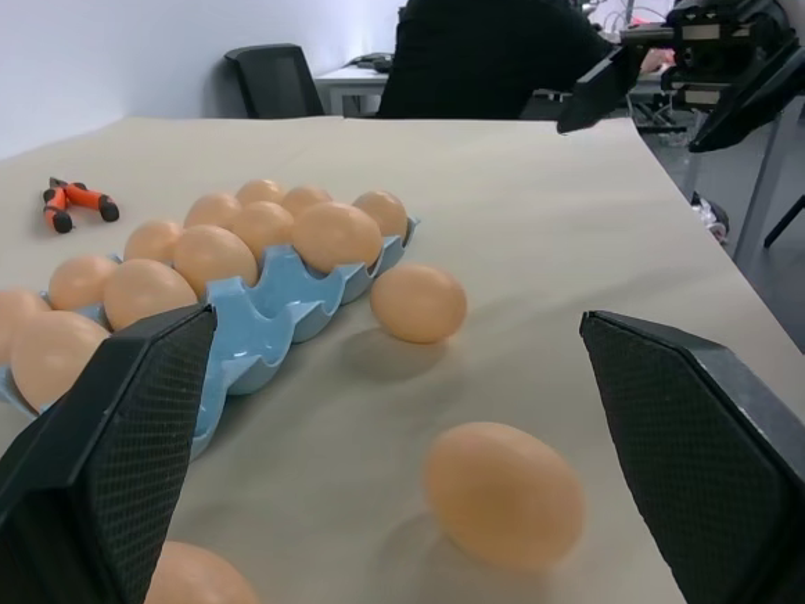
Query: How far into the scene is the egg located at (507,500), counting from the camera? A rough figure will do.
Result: 154mm
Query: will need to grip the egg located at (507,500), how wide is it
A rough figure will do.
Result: 49mm
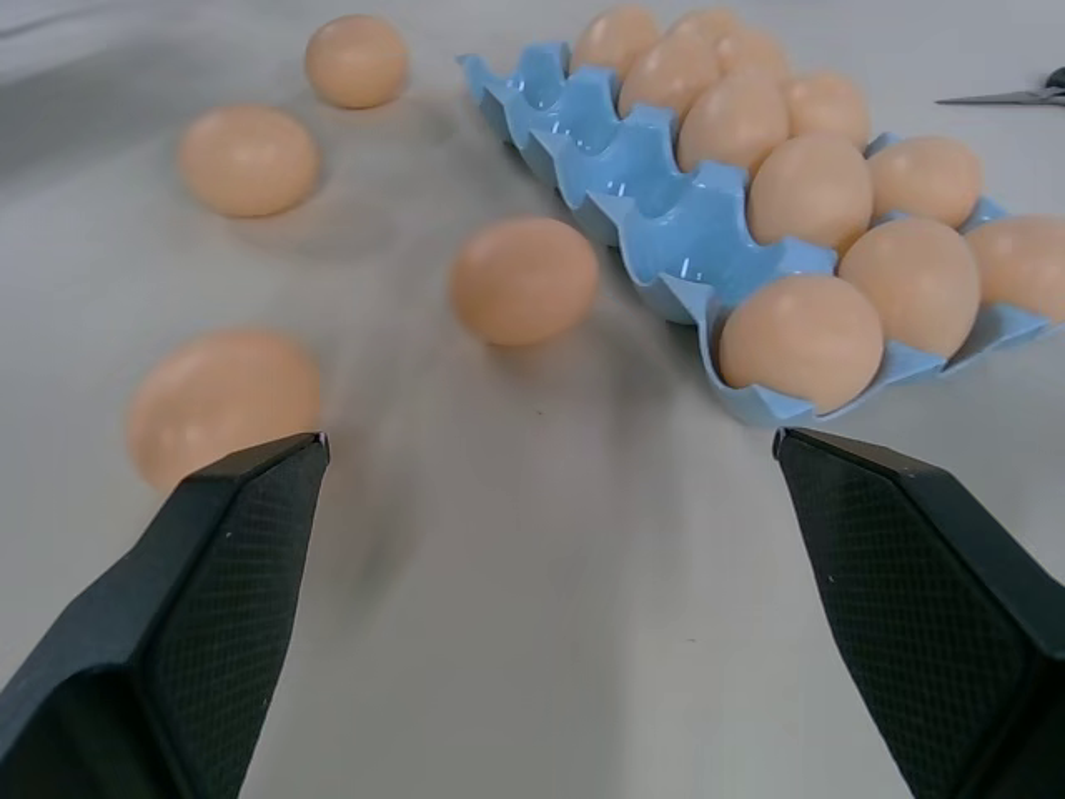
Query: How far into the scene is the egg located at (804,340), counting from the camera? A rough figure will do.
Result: 186mm
